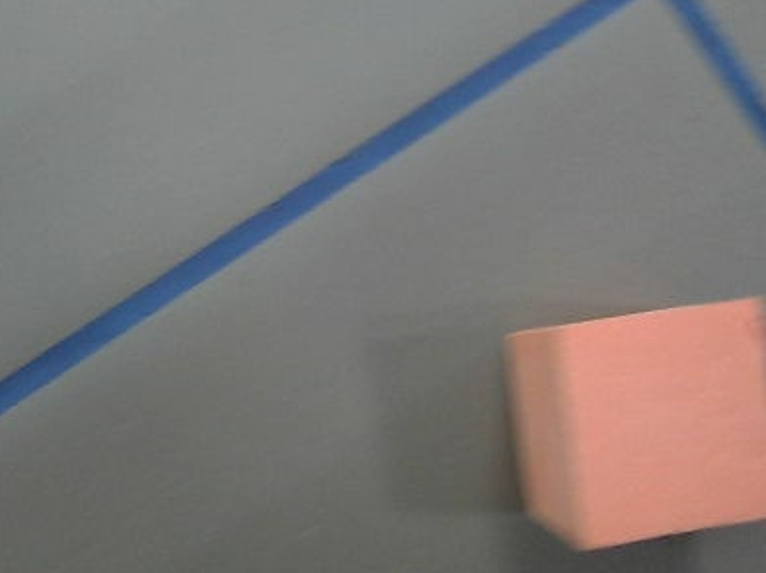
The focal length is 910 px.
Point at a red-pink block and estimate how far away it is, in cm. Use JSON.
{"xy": [648, 414], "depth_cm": 24.7}
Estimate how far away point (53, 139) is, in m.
0.294
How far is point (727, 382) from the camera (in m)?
0.249
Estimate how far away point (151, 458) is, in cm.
28.8
